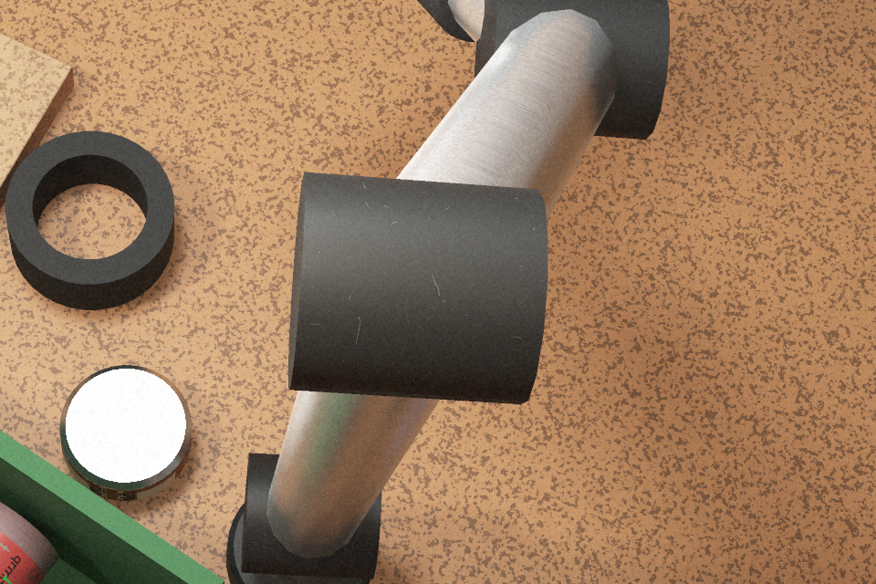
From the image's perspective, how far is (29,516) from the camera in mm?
1266

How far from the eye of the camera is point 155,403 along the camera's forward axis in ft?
4.376

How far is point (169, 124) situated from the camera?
144.5 cm

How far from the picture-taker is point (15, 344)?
1.373 meters

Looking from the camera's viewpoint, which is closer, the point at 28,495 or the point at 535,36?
the point at 535,36

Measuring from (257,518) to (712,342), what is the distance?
0.391 metres

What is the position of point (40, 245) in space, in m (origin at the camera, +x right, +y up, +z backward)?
(-0.262, 0.030, -1.349)

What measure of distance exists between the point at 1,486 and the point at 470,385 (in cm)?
63.4

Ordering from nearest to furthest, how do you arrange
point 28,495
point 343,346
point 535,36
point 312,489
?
point 343,346 < point 535,36 < point 312,489 < point 28,495

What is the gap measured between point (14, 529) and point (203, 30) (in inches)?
16.81

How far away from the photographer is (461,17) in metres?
0.988

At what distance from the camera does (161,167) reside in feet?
4.529

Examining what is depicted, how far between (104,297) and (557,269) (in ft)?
1.038

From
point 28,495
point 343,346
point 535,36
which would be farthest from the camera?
point 28,495

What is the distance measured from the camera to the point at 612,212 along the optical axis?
4.802 ft

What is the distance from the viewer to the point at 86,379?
133.7cm

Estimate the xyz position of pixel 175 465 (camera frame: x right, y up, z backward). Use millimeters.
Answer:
(-170, -112, -1324)

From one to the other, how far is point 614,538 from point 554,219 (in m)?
0.234

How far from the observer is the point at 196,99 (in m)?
1.455

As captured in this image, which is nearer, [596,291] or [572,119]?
[572,119]

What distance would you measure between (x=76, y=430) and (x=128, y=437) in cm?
3.4

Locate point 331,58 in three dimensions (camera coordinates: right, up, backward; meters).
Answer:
(-0.077, 0.168, -1.480)

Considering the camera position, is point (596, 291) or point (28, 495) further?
point (596, 291)
